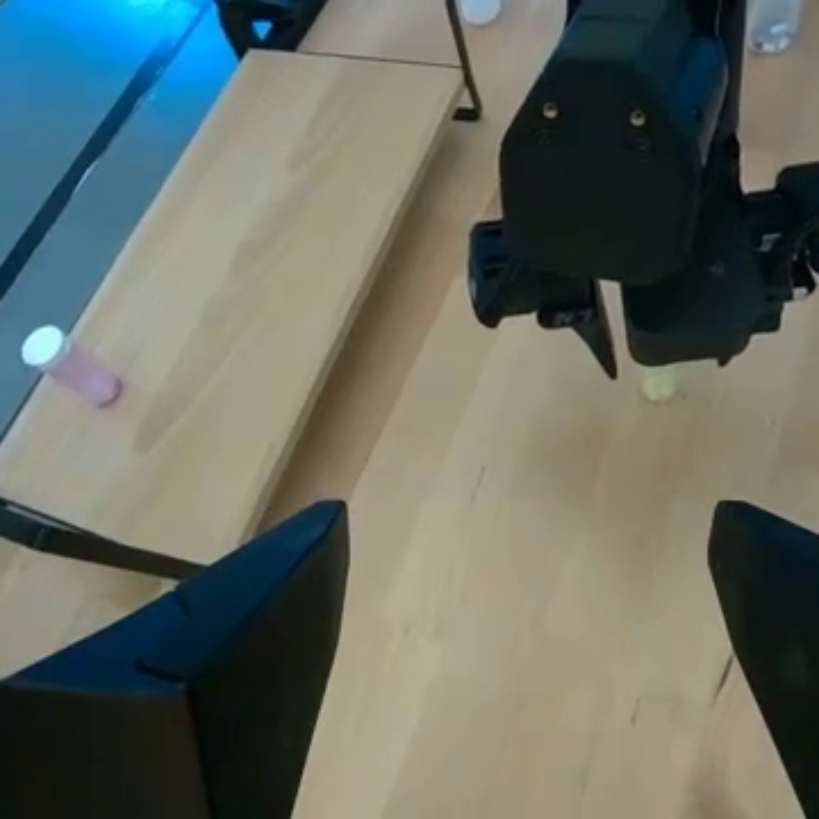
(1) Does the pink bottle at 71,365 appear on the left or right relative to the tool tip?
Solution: Left.
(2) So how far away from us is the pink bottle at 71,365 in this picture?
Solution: 44.9 centimetres.
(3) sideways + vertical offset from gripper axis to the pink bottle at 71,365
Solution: Left: 24.9 centimetres; down: 6.8 centimetres.
